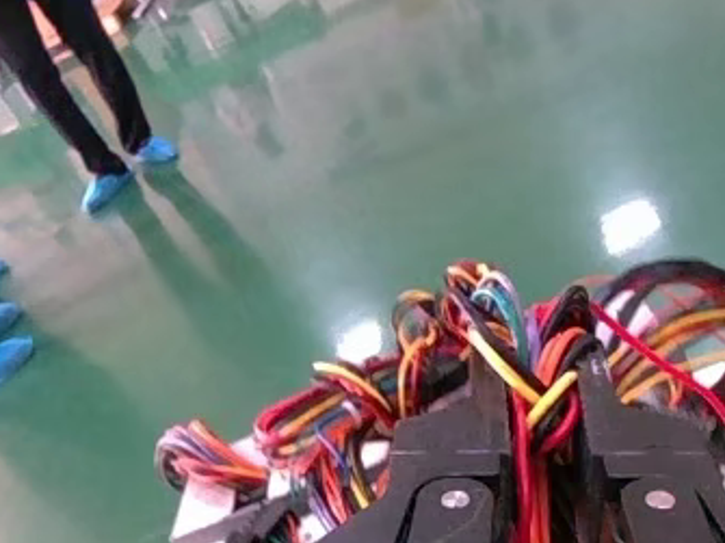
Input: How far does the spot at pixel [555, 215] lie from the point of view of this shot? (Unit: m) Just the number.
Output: 2.42
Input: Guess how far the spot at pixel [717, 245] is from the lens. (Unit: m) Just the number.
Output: 2.00
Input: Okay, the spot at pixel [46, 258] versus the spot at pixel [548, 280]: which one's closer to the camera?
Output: spot at pixel [548, 280]
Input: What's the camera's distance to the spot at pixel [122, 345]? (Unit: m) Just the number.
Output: 2.92
